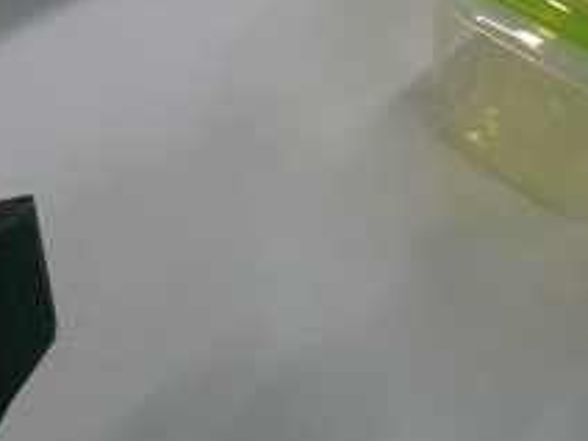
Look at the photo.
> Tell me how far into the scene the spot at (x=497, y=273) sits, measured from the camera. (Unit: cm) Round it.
It's roughly 15 centimeters from the lens.
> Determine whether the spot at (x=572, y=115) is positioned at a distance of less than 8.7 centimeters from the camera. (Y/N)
N.
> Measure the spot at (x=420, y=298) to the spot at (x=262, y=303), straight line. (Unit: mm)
Roughly 38 millimeters in a straight line.
